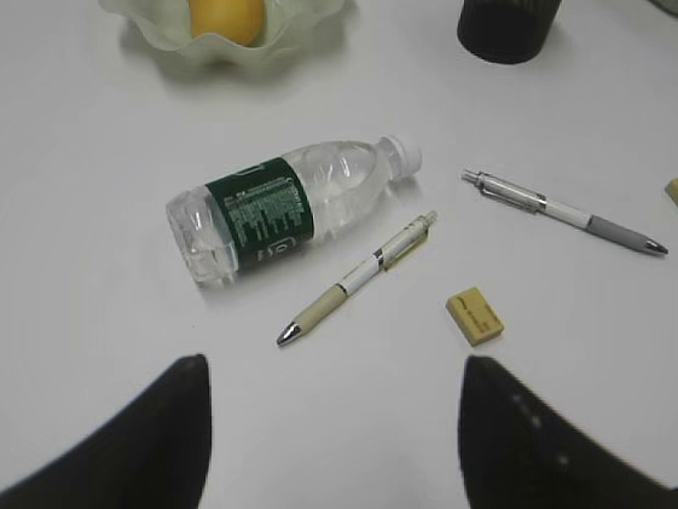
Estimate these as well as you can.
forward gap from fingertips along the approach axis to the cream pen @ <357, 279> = 0.254 m
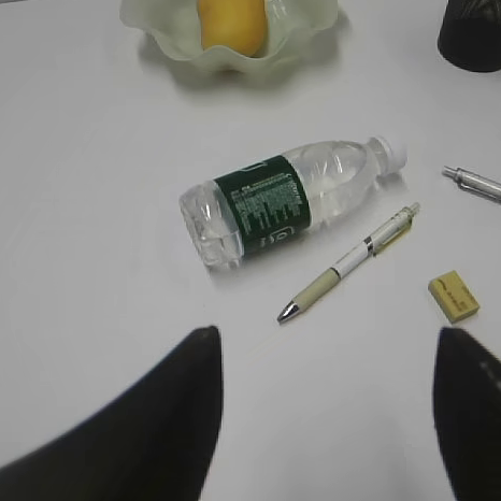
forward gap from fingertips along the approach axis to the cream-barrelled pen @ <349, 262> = 0.254 m
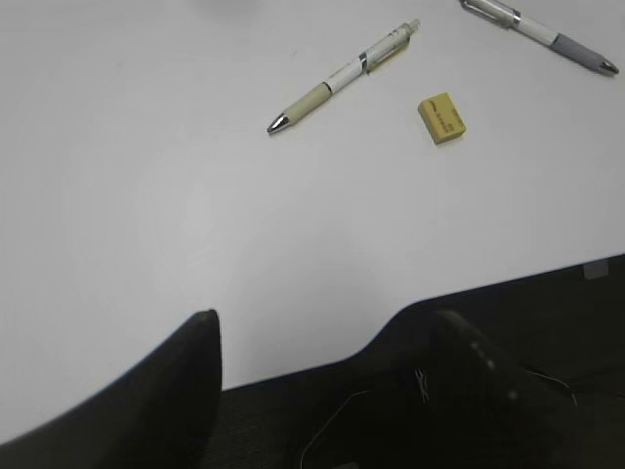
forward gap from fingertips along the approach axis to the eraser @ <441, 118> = 0.245 m
